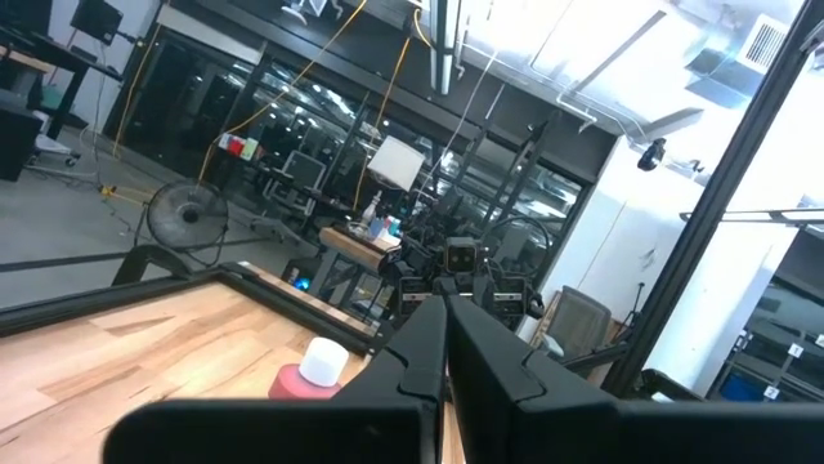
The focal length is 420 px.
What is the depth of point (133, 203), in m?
3.521
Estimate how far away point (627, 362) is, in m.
0.700
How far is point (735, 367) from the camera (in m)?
3.299
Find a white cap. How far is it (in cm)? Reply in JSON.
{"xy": [325, 358], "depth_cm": 26.9}
